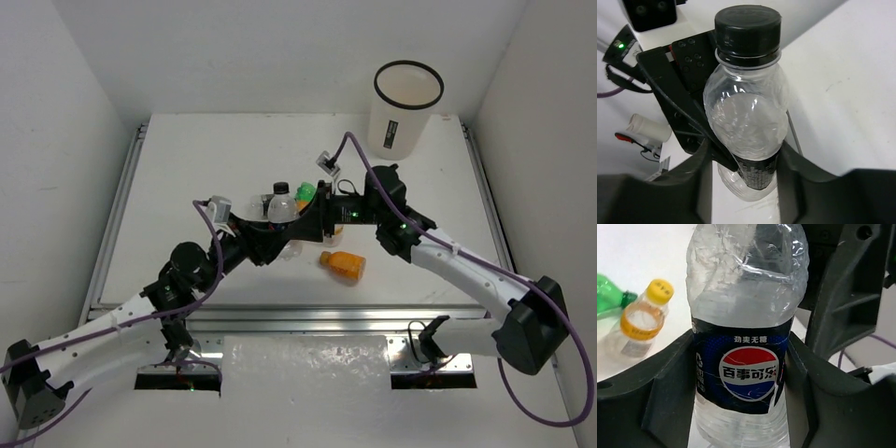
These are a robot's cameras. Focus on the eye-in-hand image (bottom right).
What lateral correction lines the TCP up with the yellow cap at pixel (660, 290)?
Left: 106 mm.

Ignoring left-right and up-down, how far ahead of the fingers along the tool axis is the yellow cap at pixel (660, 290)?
142 mm.

